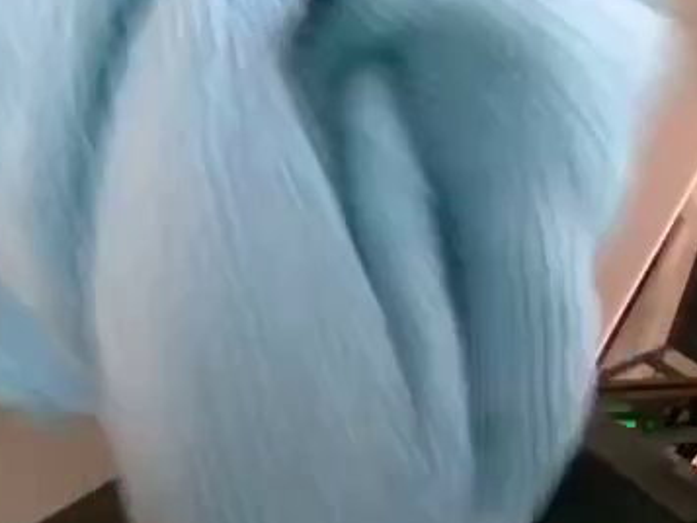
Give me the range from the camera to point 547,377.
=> Maybe 2.8 in.
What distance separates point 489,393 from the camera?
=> The camera is 2.8 in from point 489,393.
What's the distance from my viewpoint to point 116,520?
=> Approximately 2.3 in.
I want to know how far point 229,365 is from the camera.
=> 2.5 in or so.
